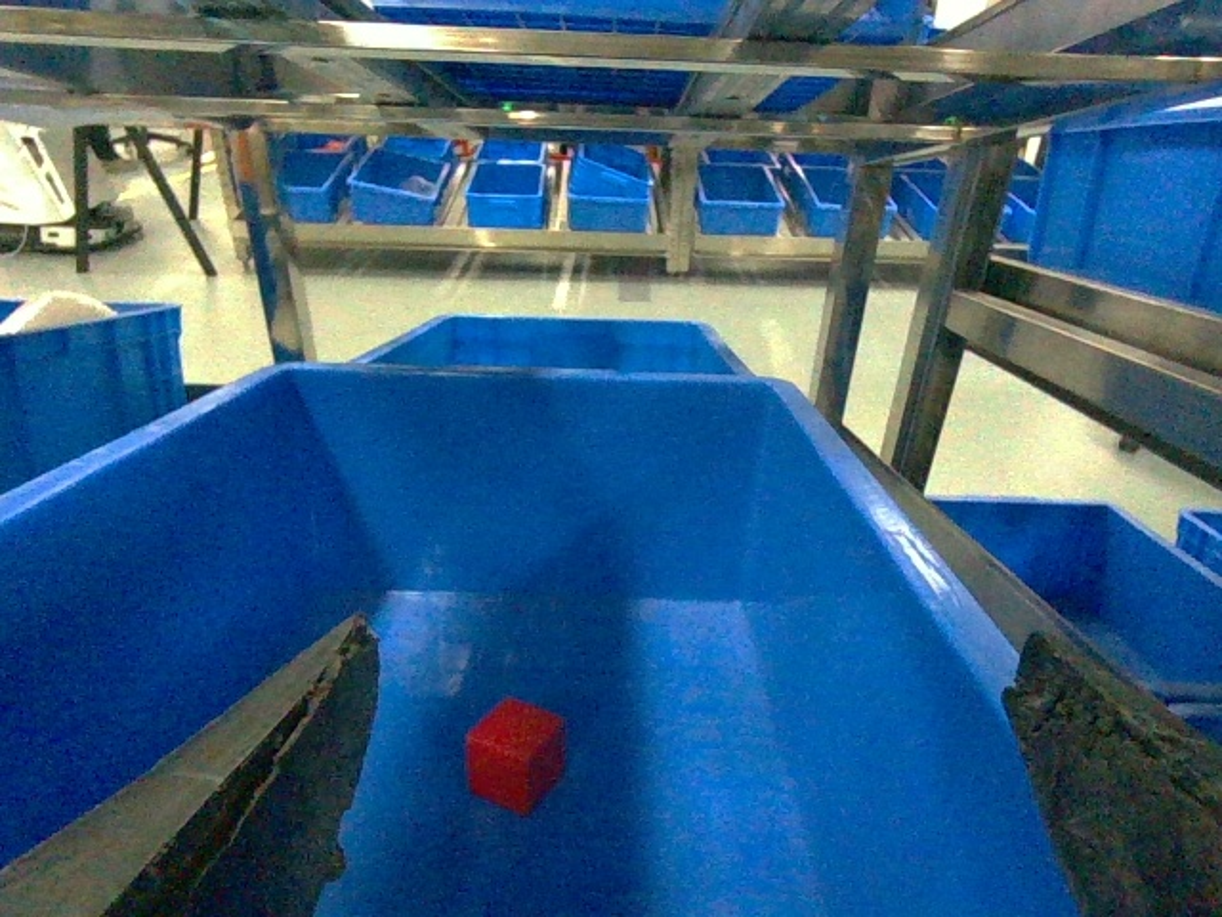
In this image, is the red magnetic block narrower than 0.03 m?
No.

